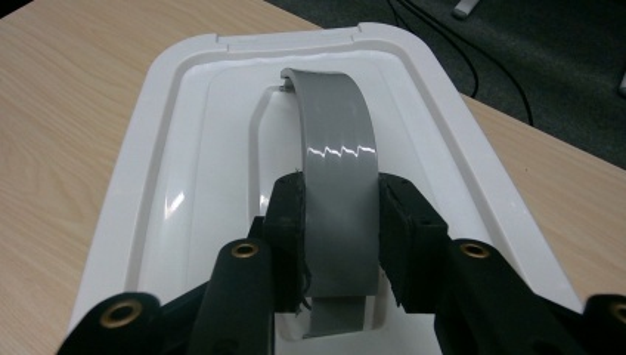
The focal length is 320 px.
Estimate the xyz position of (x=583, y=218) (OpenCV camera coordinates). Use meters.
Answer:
(0.280, 0.042, 0.328)

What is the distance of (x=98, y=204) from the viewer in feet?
1.00

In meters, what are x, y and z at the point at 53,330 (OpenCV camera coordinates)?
(-0.206, 0.122, 0.254)

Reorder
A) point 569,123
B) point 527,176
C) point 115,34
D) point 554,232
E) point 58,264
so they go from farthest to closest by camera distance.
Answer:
point 569,123 > point 115,34 > point 527,176 > point 554,232 > point 58,264

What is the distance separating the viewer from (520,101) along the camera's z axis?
121.2cm

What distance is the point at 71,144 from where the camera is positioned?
33.3 centimetres

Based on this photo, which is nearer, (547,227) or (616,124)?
(547,227)

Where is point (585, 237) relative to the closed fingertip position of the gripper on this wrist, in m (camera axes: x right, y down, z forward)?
(0.264, 0.054, 0.206)

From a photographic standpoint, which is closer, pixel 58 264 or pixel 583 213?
pixel 58 264

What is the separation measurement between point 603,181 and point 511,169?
0.333ft

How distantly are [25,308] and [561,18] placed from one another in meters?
2.00

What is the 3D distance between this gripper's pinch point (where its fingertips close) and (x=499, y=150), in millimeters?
324

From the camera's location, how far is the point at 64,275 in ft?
0.90

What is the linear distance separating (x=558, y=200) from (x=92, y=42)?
576 mm

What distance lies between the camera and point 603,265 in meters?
0.30

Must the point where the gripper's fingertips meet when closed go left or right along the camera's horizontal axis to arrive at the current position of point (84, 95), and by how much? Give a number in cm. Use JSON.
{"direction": "left", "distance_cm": 26.8}

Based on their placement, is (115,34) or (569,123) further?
(569,123)

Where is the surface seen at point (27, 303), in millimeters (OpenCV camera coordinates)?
(-234, 104, 262)

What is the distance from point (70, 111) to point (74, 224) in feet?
0.45

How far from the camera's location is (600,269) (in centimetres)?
30.1

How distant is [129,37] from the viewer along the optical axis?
0.41m

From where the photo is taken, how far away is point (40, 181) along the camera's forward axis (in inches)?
12.29

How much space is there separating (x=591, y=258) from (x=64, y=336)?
1.548ft

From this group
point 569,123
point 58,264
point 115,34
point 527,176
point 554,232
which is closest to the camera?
point 58,264

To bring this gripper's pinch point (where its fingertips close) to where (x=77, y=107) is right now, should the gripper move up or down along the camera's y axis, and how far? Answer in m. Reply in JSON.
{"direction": "up", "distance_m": 0.084}

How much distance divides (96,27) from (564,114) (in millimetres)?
1454

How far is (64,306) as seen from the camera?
263mm
